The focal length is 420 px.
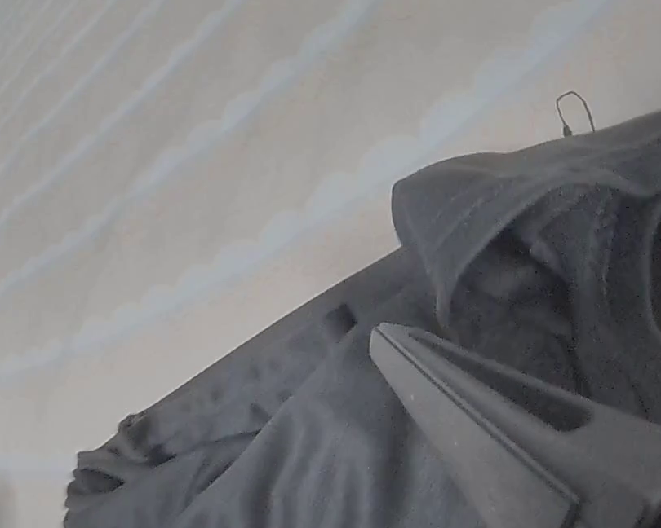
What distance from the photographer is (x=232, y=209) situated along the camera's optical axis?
21.2cm

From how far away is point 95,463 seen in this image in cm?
20.1

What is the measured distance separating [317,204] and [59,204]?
0.755ft

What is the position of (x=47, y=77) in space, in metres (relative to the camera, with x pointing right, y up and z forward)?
(-0.298, 0.192, 0.353)

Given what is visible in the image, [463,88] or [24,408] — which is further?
[24,408]

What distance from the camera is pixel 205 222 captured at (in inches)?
8.64

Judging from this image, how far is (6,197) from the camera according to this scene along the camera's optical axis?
348 millimetres

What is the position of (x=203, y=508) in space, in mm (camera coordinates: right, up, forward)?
(-39, -93, 152)

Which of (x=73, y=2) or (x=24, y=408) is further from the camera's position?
(x=73, y=2)

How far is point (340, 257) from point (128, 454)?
0.464 ft

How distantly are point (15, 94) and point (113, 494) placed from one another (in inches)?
18.89

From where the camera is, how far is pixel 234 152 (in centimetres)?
21.7

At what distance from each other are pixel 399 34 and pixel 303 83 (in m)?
0.053

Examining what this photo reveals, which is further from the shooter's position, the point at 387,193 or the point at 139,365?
the point at 139,365

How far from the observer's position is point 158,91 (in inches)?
10.06

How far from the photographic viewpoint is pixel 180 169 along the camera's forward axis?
234 millimetres

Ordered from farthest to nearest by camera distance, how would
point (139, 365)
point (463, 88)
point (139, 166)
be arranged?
point (139, 166), point (139, 365), point (463, 88)

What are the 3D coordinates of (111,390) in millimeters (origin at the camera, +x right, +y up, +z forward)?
(-121, -82, 233)

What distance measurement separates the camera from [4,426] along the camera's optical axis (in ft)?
0.928

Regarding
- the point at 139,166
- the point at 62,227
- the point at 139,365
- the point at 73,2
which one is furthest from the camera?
the point at 73,2

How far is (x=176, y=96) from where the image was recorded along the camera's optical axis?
0.806 feet

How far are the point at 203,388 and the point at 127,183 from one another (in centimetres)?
14.6

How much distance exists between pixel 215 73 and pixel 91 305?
0.563ft
